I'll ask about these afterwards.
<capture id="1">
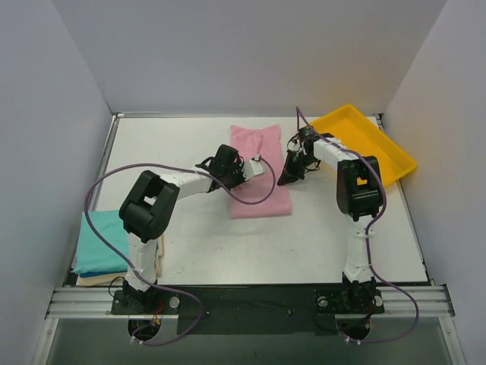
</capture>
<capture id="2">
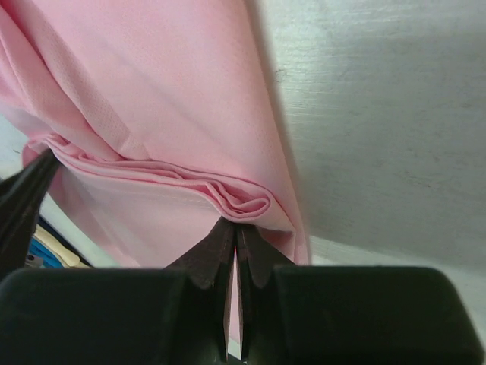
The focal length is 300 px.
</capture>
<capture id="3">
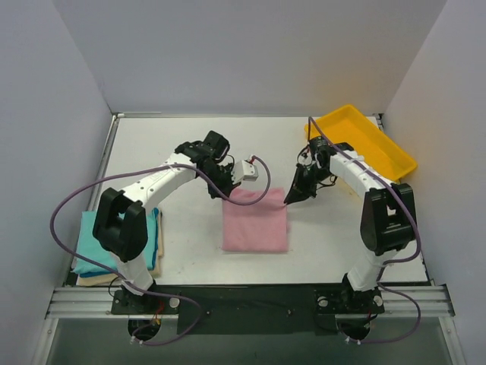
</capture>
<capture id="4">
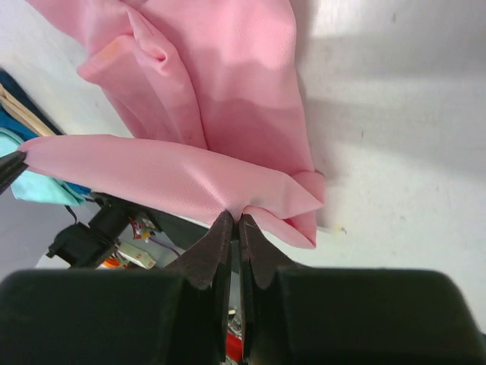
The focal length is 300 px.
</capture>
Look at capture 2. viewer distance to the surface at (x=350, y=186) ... 4.1 in
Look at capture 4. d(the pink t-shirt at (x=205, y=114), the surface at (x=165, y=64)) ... 2.0 in
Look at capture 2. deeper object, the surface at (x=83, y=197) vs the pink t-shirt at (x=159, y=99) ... the surface at (x=83, y=197)
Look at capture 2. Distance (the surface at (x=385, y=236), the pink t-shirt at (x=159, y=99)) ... 4.1 in
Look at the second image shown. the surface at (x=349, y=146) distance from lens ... 3.7 in
